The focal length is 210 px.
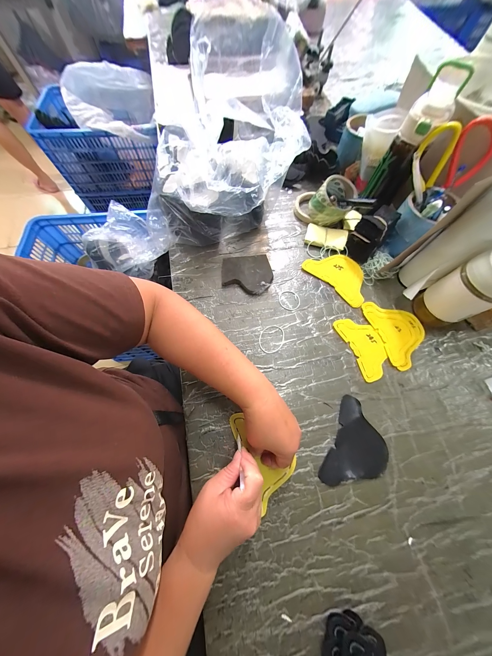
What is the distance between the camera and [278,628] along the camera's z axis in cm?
26.3

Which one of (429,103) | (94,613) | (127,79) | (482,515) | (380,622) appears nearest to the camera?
(94,613)

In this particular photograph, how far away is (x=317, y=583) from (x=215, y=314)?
16.92 inches

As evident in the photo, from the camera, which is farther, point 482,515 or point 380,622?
point 482,515

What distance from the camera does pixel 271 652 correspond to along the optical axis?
25.6cm

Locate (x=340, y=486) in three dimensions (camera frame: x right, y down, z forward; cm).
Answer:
(14.7, 24.6, 32.4)

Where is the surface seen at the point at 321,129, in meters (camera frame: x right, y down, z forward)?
(0.215, -0.571, 0.597)

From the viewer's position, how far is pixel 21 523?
0.134 metres

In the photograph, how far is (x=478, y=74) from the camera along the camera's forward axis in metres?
0.439

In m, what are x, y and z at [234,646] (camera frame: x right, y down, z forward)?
(-0.014, 0.393, 0.256)

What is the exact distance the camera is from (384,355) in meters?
0.400

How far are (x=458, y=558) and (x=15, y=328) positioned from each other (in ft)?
1.934

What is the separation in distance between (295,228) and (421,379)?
419mm

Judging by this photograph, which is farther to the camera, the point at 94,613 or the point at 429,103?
the point at 429,103

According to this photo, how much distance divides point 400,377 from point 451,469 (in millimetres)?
152

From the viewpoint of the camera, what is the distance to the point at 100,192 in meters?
1.187

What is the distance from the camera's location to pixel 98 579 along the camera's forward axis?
6.13 inches

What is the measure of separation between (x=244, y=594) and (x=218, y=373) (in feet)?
0.965

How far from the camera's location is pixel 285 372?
1.273ft

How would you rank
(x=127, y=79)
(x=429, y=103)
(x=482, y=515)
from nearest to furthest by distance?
(x=482, y=515) < (x=429, y=103) < (x=127, y=79)

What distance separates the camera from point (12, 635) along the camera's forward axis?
12.2 cm

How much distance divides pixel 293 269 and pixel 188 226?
0.244m

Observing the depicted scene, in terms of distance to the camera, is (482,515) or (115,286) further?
(482,515)
